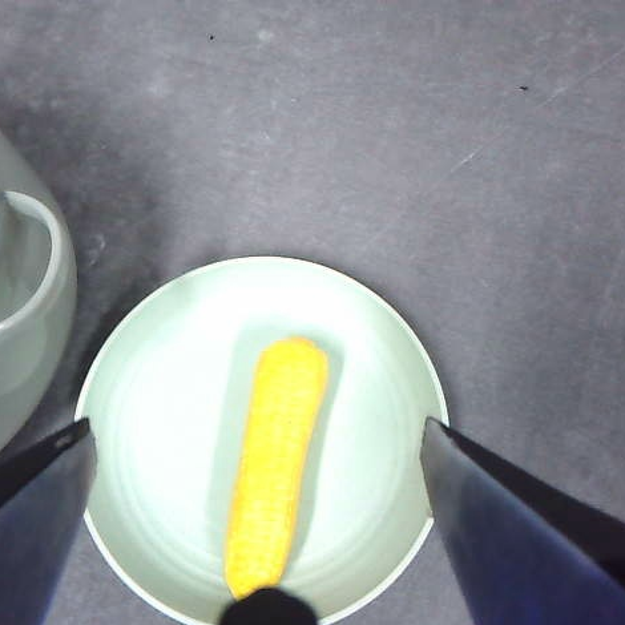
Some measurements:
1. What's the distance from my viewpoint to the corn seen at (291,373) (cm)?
approximately 31.5 centimetres
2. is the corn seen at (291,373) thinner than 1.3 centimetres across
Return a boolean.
false
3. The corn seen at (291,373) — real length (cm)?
approximately 12.8 centimetres
